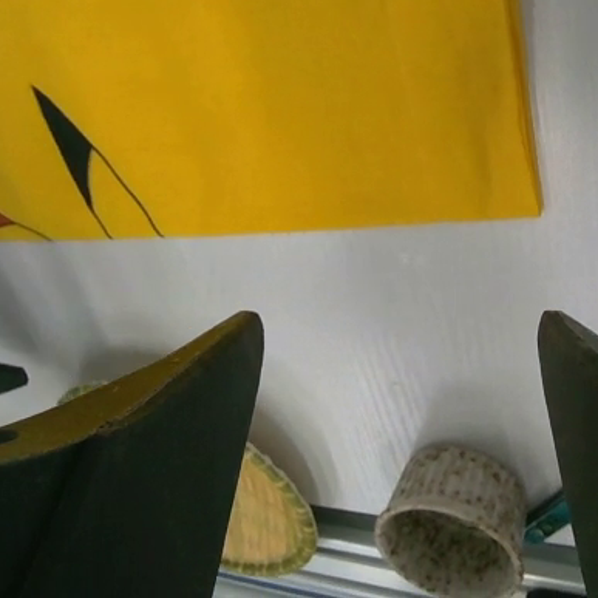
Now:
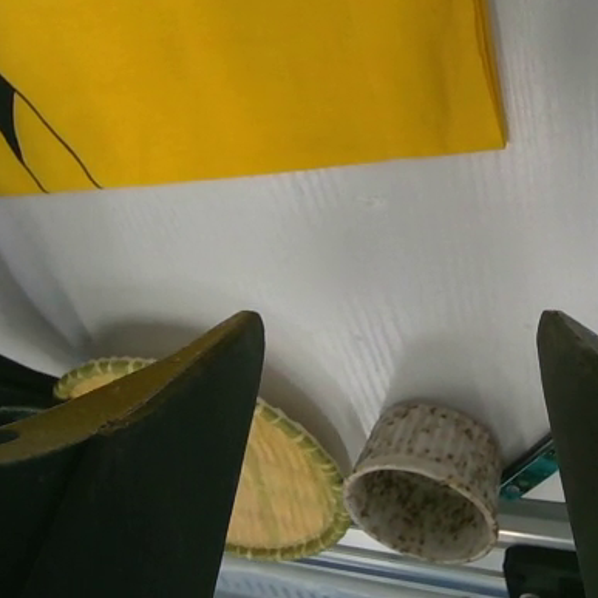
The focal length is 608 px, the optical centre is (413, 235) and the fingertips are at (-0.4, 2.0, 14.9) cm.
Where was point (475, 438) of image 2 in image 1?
[502, 481]
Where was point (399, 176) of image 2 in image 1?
[440, 238]
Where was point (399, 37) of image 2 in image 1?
[448, 118]
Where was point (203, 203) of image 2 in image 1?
[256, 253]
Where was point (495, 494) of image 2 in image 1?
[520, 537]
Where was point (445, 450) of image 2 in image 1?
[475, 492]
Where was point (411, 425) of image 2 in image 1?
[442, 467]
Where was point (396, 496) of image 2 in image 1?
[423, 536]
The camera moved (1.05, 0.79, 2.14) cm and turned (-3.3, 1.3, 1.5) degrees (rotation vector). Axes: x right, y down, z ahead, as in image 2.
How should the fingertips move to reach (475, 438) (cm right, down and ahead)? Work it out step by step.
In image 1: (502, 481)
Lens distortion: small
With the camera's turn undone = (502, 481) rotated by (3.3, -1.3, -1.5) degrees = (492, 438)
Parallax in x = 492 − 475 = 17 px
Pixels from centre = 492 − 413 = 79 px
Depth = (focal length × move right − pixels from centre × move ahead) ÷ parallax = (608 × 1.05 − 79 × 2.14) ÷ 17 = (638.4 − 169.06) ÷ 17 = 469.34 ÷ 17 = 27.6 cm
Right of the camera = (x − centre x) × depth ÷ focal length = (475 − 413) × 27.6 ÷ 608 = 2.8 cm
Down from the camera = (y − centre y) × depth ÷ focal length = (438 − 235) × 27.6 ÷ 608 = 9.2 cm
Offset = (right, down, depth) − fingertips = (2.8, 9.2, 27.6) − (-0.4, 2.0, 14.9) = (3.2, 7.2, 12.7) cm
Between the fingers? no
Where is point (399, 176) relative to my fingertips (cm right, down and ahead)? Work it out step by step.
In image 1: (440, 238)
Lens distortion: small
With the camera's turn undone = (440, 238) rotated by (3.3, -1.3, -1.5) degrees = (426, 202)
Parallax in x = 426 − 399 = 27 px
Pixels from centre = 426 − 413 = 13 px
Depth = (focal length × move right − pixels from centre × move ahead) ÷ parallax = (608 × 1.05 − 13 × 2.14) ÷ 27 = (638.4 − 27.82) ÷ 27 = 610.58 ÷ 27 = 22.6 cm
Right of the camera = (x − centre x) × depth ÷ focal length = (399 − 413) × 22.6 ÷ 608 = -0.5 cm
Down from the camera = (y − centre y) × depth ÷ focal length = (176 − 235) × 22.6 ÷ 608 = -2.2 cm
Offset = (right, down, depth) − fingertips = (-0.5, -2.2, 22.6) − (-0.4, 2.0, 14.9) = (-0.1, -4.2, 7.7) cm
Between the fingers? no
